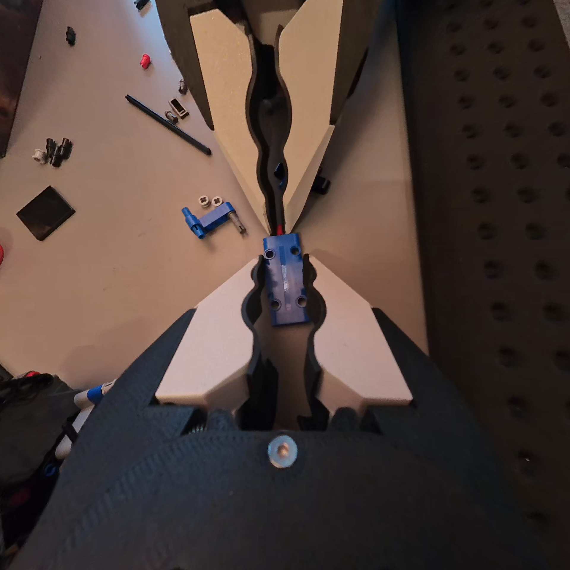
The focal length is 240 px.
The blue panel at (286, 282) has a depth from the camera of 6in.
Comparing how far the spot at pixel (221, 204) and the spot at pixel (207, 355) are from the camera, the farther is the spot at pixel (221, 204).
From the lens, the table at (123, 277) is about 6in away.
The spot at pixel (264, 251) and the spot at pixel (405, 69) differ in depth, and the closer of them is the spot at pixel (264, 251).
